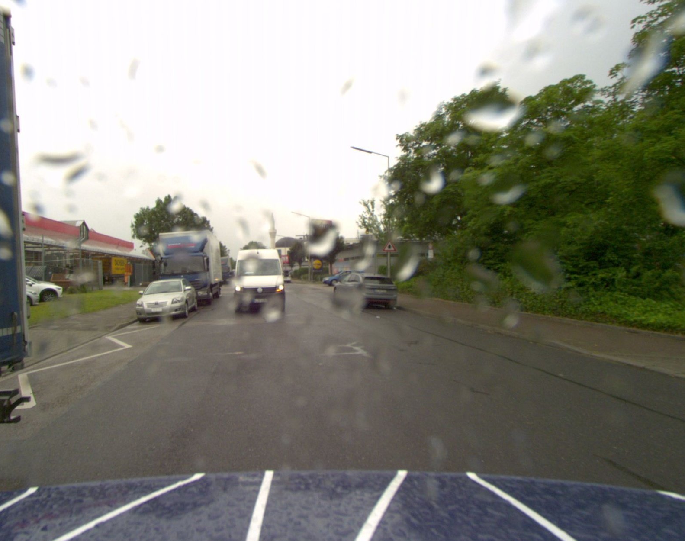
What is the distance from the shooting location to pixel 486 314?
592 inches

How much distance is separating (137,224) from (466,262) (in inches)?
1653

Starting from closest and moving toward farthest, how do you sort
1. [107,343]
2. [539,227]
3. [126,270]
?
1. [107,343]
2. [539,227]
3. [126,270]

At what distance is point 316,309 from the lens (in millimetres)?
16784

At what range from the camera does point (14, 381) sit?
2.19 metres

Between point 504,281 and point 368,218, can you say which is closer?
point 504,281

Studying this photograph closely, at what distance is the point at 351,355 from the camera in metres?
7.79

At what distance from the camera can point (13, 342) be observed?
7.68 feet

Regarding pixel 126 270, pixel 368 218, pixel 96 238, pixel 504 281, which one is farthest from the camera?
pixel 96 238

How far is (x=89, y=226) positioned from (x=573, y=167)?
6752cm

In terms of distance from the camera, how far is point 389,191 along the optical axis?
2250cm

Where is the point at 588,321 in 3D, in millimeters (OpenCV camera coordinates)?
(6158, 1341, 11636)

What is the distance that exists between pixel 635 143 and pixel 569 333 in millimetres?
4656

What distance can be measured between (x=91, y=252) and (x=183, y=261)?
4390 cm

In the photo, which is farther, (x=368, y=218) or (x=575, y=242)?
(x=368, y=218)

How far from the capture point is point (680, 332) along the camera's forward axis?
942cm

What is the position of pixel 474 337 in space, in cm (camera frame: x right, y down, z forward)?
(327, 175, 1110)

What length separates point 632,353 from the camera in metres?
8.86

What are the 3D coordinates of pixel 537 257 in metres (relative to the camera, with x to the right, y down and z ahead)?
(6.09, -0.42, 14.32)

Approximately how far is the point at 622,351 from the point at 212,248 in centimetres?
1606

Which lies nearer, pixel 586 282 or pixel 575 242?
pixel 586 282

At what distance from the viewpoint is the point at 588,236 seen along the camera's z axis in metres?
12.8

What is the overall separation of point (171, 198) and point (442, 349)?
4421 centimetres
